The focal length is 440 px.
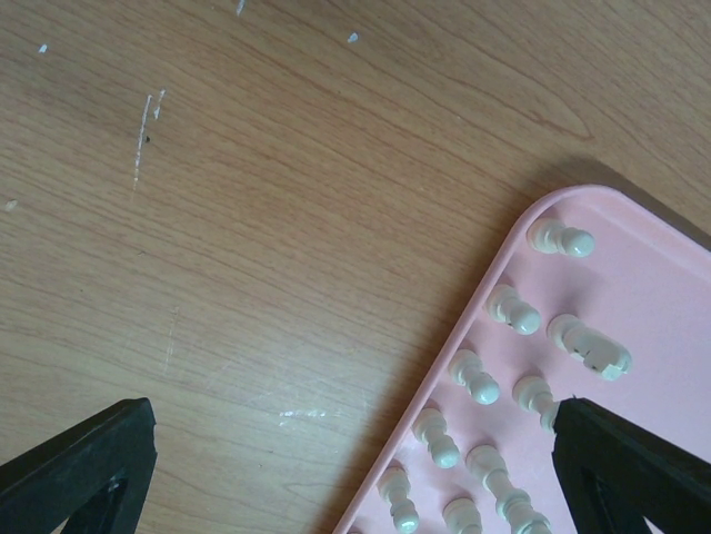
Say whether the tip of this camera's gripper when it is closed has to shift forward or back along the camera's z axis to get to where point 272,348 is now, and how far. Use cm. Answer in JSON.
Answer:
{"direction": "forward", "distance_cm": 9.0}

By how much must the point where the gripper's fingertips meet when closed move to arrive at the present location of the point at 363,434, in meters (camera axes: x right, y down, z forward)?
(0.005, 0.043, 0.109)

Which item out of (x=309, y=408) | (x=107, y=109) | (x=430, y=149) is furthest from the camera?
(x=309, y=408)

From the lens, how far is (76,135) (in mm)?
151

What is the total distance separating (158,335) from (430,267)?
4.57 inches

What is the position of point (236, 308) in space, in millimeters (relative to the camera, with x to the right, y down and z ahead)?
(-47, 16, 178)

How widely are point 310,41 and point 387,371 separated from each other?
0.453 ft

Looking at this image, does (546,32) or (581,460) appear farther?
(546,32)

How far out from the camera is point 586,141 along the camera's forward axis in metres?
0.184

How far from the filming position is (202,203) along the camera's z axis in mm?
164

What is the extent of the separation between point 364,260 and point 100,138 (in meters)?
0.108

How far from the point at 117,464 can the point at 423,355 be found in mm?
140

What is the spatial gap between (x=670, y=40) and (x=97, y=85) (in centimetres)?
22.5

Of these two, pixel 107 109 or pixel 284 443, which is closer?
pixel 107 109

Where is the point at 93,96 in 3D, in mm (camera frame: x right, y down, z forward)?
(-89, -60, 149)

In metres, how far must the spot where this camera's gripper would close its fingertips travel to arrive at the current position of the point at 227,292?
0.098

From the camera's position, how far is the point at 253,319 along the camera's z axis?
180 mm

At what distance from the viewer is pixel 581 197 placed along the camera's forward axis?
18.3 cm

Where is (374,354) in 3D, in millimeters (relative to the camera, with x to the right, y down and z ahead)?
(11, 38, 194)

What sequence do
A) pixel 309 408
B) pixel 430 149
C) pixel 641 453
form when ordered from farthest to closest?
pixel 309 408 → pixel 430 149 → pixel 641 453

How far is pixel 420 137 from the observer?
17.2cm

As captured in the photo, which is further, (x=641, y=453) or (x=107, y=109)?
(x=107, y=109)

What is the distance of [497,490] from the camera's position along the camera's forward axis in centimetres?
19.4

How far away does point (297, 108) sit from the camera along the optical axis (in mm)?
161

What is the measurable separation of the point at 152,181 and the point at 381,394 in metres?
0.132

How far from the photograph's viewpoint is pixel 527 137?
0.180 metres

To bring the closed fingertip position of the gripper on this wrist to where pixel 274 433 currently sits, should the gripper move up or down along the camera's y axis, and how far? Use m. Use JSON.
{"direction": "down", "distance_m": 0.040}
